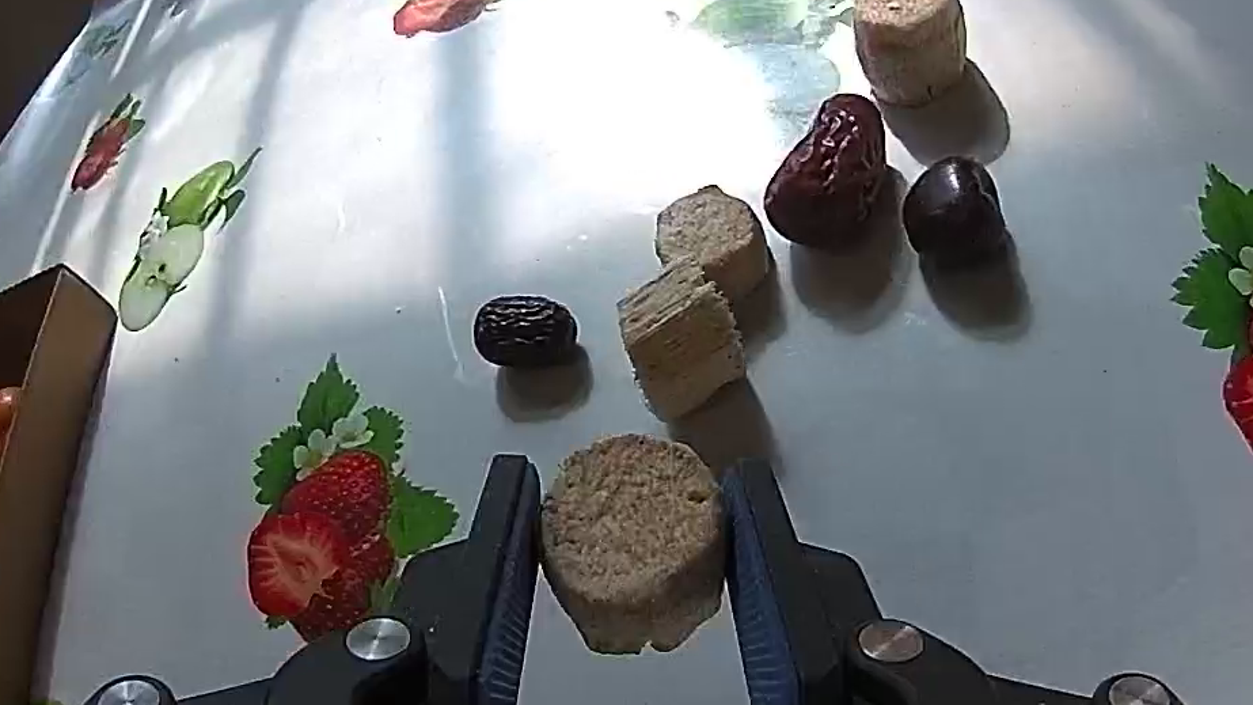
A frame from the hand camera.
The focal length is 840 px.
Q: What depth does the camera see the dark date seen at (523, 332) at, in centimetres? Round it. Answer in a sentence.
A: From the lens, the dark date seen at (523, 332) is about 22 cm away.
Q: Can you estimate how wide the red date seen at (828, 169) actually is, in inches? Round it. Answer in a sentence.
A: For the red date seen at (828, 169), the width is 1 in.
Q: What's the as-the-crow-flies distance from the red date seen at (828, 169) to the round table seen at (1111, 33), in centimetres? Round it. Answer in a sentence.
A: Measured in 3D, the distance from the red date seen at (828, 169) to the round table seen at (1111, 33) is 11 cm.
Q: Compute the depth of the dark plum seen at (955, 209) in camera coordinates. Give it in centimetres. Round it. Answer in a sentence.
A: The camera sees the dark plum seen at (955, 209) at a depth of 18 cm.
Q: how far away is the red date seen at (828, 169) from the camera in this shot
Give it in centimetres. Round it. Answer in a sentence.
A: Relative to the camera, the red date seen at (828, 169) sits at a depth of 20 cm.
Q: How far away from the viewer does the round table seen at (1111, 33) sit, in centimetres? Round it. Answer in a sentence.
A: The distance between the lens and the round table seen at (1111, 33) is 22 cm.
